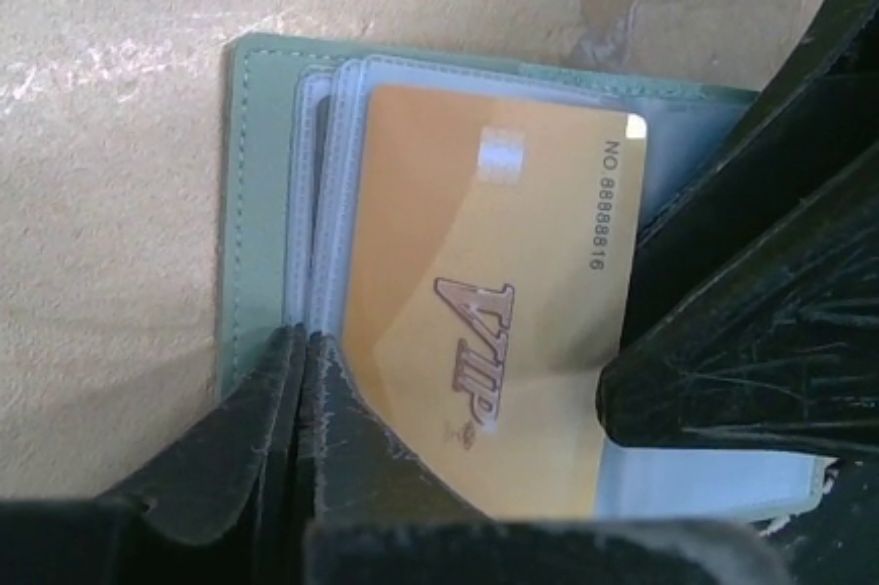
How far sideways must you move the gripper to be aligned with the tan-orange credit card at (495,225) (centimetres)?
4 centimetres right, more or less.

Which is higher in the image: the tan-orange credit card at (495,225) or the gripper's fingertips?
The tan-orange credit card at (495,225) is higher in the image.

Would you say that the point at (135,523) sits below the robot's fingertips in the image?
Yes.

